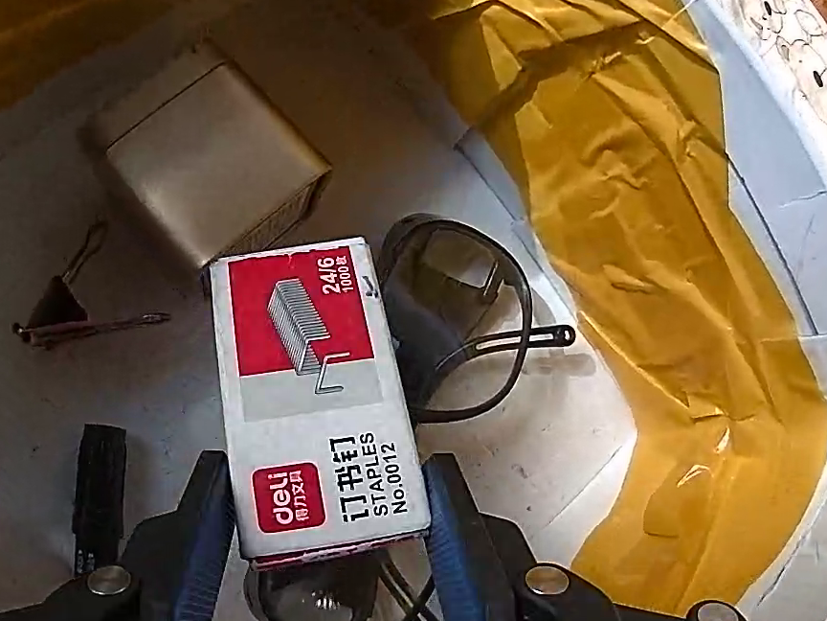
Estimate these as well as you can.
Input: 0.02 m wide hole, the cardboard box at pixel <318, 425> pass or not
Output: no
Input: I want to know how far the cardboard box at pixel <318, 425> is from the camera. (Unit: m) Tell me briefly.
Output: The distance between the lens and the cardboard box at pixel <318, 425> is 0.115 m.
